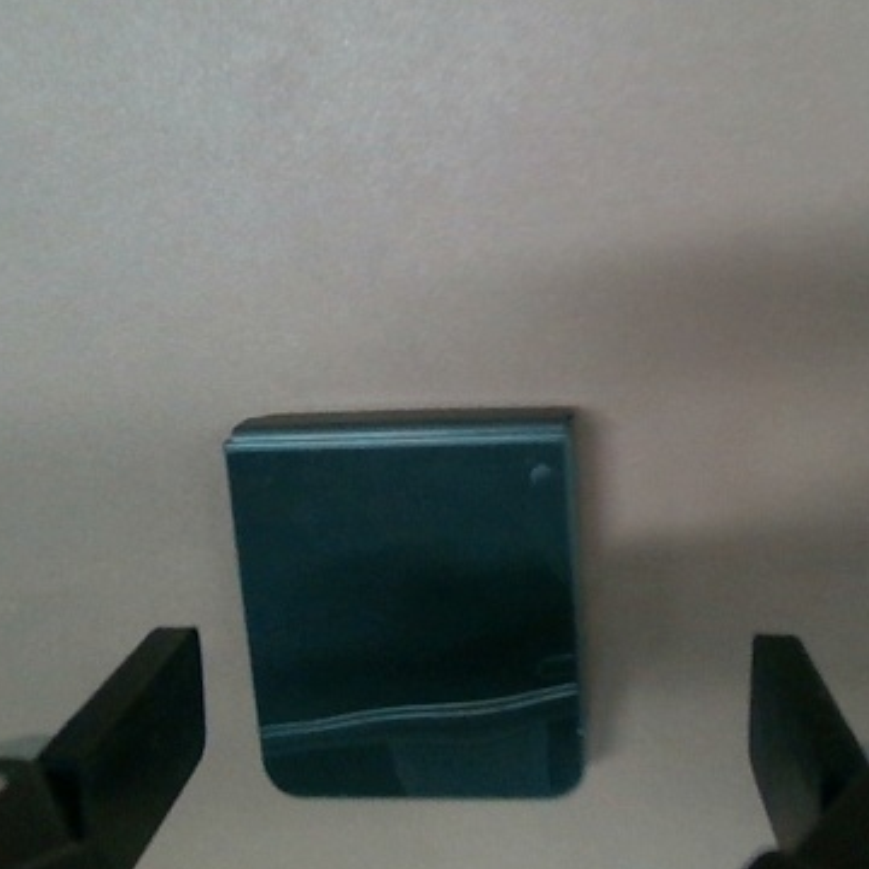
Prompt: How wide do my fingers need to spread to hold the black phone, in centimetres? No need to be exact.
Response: Close to 7 centimeters.

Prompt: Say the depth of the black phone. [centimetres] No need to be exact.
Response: 20 centimeters or so.

